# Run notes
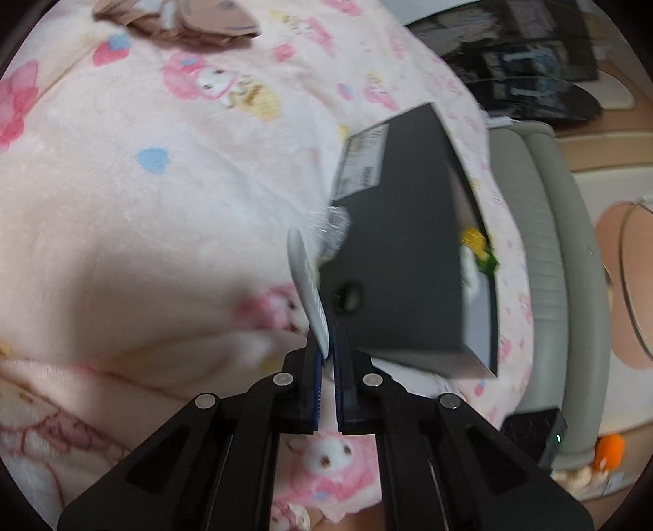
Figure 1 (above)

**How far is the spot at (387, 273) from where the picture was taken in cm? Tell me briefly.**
15.2 centimetres.

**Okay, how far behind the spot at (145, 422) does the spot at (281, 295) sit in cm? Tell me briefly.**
Close to 6.3 centimetres.

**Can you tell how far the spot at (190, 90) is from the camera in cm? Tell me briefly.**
Estimated at 11.0 centimetres.

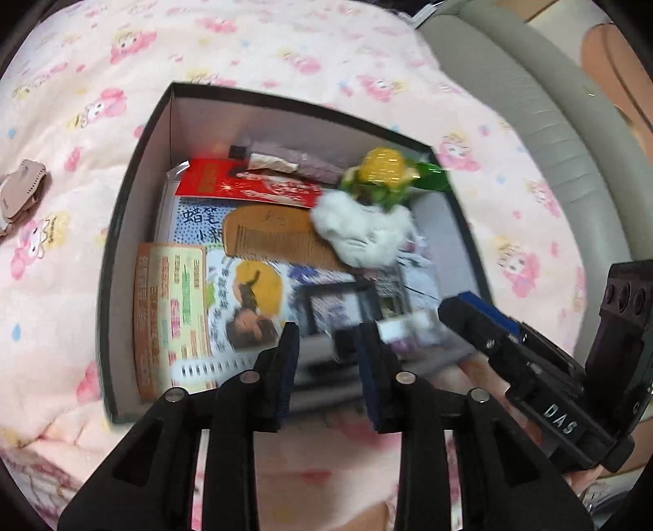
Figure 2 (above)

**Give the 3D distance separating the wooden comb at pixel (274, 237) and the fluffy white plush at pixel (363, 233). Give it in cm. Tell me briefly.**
Roughly 7.0 centimetres.

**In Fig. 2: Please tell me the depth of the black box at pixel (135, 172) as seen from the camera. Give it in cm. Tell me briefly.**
Depth: 11.2 centimetres.

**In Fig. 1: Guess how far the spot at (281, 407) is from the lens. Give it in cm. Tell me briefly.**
Estimated at 7.0 centimetres.

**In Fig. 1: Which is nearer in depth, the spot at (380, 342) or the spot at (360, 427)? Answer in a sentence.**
Pretty sure it's the spot at (360, 427).

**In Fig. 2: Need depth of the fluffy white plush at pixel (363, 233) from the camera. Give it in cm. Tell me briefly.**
Looks like 18.9 centimetres.

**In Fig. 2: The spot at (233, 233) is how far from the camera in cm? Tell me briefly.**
Roughly 18.2 centimetres from the viewpoint.

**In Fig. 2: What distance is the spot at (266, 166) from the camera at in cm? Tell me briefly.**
22.3 centimetres from the camera.

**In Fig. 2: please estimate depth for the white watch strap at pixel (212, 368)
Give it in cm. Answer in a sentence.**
That's 14.4 centimetres.

